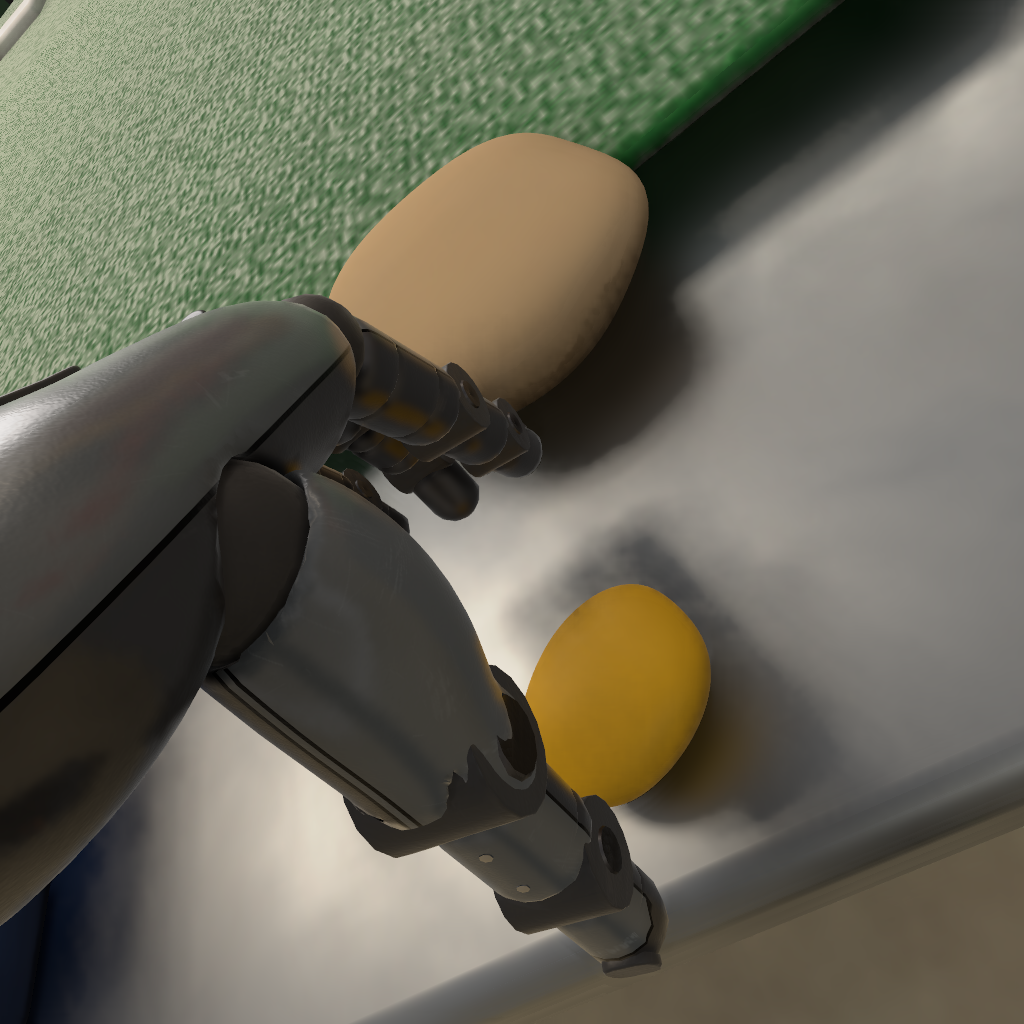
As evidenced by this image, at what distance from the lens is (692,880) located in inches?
7.05

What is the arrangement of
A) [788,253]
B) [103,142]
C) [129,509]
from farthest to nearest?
[103,142]
[788,253]
[129,509]

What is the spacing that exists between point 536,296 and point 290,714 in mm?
169

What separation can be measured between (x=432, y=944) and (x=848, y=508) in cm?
16.3

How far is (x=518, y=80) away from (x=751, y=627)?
0.254 metres

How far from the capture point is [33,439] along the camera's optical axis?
70 mm

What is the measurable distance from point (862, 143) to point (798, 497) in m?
0.128

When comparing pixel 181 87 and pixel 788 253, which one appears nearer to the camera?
pixel 788 253

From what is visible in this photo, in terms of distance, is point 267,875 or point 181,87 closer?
point 267,875

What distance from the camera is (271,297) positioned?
36.7cm

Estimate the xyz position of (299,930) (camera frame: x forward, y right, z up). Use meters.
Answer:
(0.237, -0.066, -0.130)

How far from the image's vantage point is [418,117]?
0.361 m

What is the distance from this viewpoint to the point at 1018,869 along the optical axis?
737 millimetres

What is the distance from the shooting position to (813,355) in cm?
22.2

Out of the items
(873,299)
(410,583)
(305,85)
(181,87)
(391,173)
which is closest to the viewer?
(410,583)

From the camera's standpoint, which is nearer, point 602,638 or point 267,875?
point 602,638

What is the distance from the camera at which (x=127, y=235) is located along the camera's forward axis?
21.61 inches

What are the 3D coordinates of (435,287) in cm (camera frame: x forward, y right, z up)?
(24.6, -2.5, 7.3)

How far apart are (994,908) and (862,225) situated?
77.8 cm

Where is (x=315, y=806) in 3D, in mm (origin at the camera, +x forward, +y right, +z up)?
(255, -66, -99)

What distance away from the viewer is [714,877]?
0.177 meters

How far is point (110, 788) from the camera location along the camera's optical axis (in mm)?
66

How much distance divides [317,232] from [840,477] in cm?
27.8
